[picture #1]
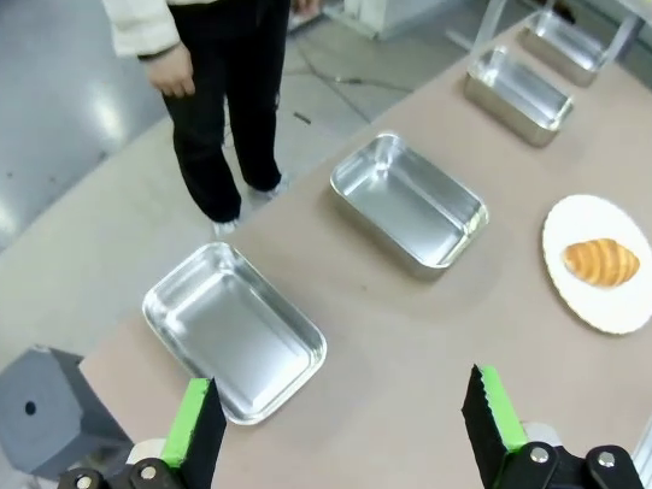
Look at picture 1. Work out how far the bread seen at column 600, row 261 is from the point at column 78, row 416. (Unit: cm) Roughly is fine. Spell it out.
one hundred two centimetres
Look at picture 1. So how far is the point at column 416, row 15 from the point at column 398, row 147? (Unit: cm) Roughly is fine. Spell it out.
two hundred eight centimetres
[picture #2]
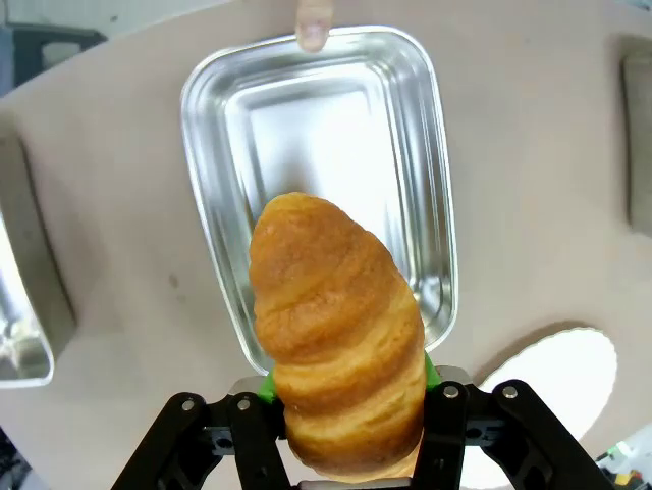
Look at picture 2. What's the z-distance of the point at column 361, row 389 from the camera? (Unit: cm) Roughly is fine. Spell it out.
ten centimetres
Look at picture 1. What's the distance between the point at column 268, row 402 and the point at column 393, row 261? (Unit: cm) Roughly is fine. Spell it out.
twenty-three centimetres
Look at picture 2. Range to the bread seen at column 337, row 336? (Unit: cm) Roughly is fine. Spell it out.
ten centimetres
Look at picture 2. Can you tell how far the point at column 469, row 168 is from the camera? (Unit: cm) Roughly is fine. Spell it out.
twenty-four centimetres
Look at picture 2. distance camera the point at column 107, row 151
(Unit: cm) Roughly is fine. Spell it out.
twenty-one centimetres
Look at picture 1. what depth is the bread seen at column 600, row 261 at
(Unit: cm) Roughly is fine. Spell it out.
fifty-two centimetres
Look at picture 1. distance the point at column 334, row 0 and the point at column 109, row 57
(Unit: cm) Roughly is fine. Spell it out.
one hundred thirty-three centimetres
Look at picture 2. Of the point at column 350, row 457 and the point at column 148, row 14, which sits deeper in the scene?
the point at column 148, row 14
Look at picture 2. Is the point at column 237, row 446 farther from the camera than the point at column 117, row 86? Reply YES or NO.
NO
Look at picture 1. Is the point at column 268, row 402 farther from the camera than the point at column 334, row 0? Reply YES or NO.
NO
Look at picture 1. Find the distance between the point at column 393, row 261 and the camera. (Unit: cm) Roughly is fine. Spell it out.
fifty-four centimetres
